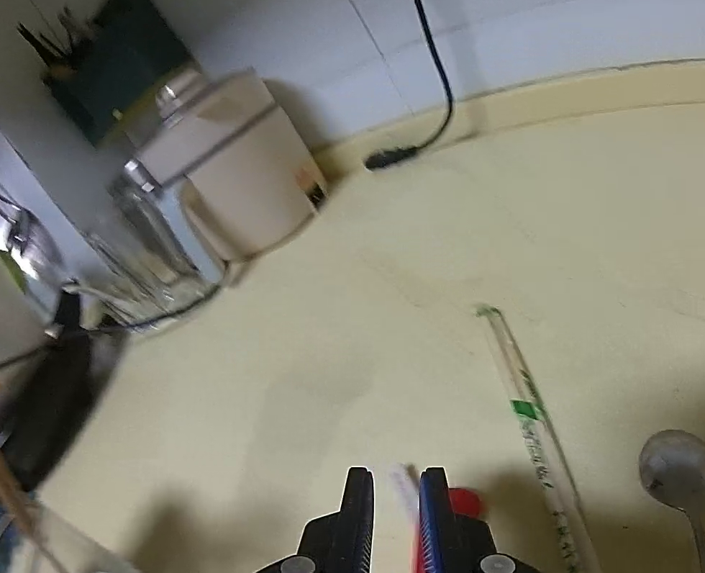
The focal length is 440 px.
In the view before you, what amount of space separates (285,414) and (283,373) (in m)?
0.041

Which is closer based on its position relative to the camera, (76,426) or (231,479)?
(231,479)

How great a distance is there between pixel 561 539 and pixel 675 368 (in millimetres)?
90

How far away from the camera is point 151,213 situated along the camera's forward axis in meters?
0.509

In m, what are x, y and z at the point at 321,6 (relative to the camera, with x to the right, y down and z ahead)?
(-0.041, -0.320, 0.431)

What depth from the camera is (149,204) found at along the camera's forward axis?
50.6 cm

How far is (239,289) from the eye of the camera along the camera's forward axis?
46.4 cm

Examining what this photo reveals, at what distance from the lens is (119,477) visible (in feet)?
1.035

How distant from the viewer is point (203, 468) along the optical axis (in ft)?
0.874

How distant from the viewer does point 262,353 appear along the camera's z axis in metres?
0.336

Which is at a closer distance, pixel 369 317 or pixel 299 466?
pixel 299 466

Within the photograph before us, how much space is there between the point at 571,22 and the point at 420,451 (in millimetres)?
418

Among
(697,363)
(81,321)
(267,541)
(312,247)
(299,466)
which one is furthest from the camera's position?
(81,321)

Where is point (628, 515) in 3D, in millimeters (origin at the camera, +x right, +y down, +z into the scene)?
(98, 77, 119)

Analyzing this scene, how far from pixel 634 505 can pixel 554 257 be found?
16.2 cm

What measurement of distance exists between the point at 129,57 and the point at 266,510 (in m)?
0.544

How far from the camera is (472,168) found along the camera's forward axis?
1.329ft

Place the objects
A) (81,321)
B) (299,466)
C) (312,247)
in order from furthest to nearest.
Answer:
(81,321), (312,247), (299,466)

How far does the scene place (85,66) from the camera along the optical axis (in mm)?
480

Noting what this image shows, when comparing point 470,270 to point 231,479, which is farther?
point 470,270

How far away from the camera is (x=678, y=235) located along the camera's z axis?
0.208 m

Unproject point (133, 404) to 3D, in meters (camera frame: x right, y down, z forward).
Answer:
(-0.224, 0.109, 0.399)

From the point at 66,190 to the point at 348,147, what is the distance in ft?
1.409
